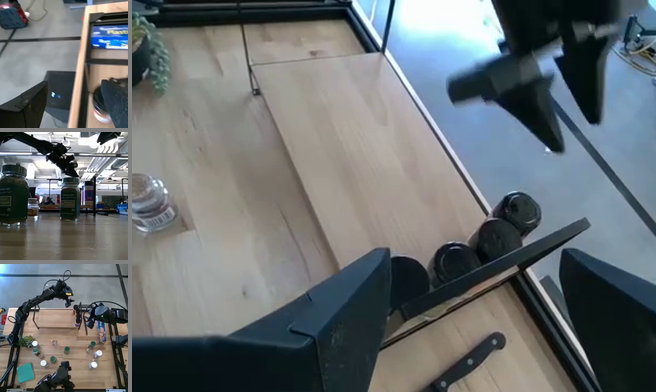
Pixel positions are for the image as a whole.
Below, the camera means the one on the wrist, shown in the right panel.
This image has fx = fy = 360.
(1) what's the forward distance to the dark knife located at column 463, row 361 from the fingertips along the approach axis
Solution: 219mm
